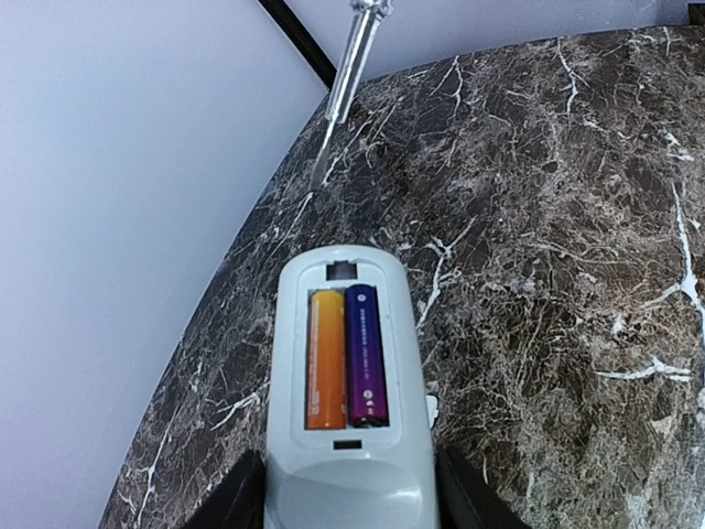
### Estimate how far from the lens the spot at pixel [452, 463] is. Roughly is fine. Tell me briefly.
Somewhere near 3 inches.

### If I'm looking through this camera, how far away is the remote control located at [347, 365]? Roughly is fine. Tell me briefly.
Approximately 4 inches.

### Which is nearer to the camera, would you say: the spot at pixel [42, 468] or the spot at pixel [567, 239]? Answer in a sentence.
I'd say the spot at pixel [567, 239].

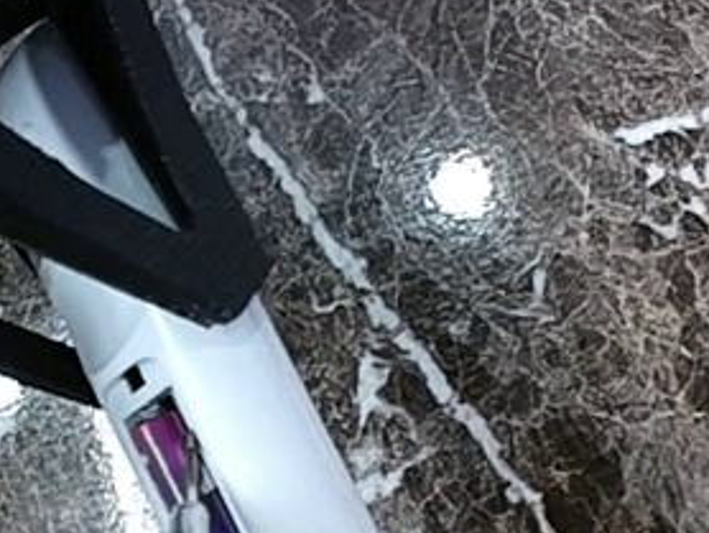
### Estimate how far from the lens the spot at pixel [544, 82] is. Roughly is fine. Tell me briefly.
Somewhere near 10 inches.

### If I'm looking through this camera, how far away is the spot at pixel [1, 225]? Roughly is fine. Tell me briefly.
Approximately 5 inches.

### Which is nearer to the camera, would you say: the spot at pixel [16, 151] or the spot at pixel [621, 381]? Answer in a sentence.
I'd say the spot at pixel [16, 151].

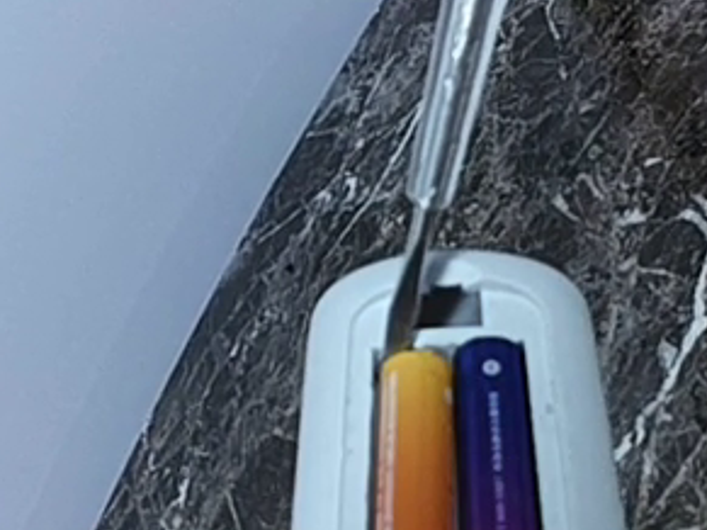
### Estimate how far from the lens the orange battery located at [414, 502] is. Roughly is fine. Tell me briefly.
Somewhere near 4 inches.

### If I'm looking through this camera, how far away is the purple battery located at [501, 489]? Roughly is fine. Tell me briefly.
Approximately 4 inches.

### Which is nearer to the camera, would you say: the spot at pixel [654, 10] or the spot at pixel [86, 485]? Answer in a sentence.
I'd say the spot at pixel [654, 10].

